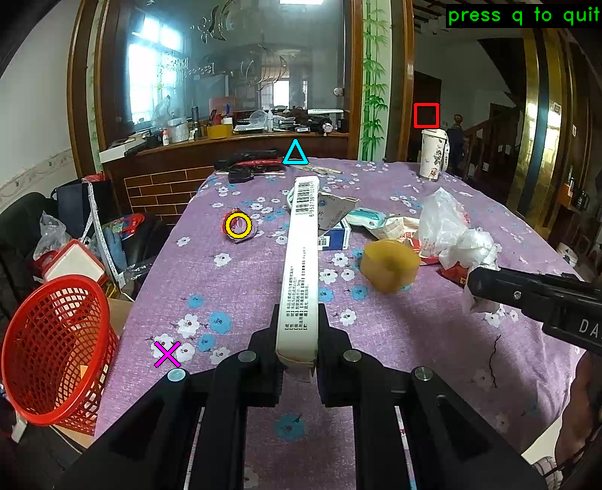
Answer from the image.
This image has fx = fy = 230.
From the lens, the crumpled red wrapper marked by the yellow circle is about 33 centimetres away.
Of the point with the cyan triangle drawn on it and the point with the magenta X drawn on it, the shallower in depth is the point with the magenta X drawn on it.
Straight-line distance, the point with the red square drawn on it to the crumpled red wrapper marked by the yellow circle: 514 centimetres.
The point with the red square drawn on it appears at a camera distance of 369 centimetres.
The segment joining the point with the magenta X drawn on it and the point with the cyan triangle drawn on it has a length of 87 centimetres.
